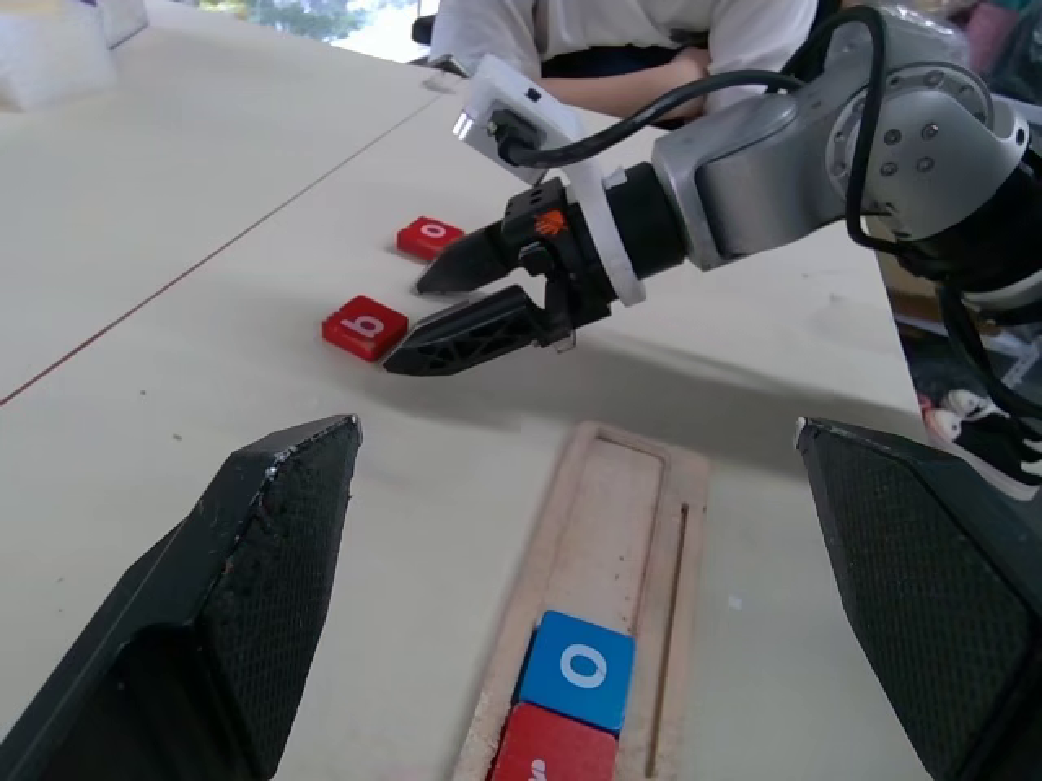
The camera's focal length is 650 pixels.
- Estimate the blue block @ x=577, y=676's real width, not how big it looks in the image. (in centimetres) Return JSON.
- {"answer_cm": 2.8}
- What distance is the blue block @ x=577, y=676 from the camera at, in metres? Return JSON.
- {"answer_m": 0.182}
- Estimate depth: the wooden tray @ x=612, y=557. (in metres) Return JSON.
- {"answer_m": 0.222}
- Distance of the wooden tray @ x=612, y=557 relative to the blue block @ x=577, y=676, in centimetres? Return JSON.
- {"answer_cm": 4.9}
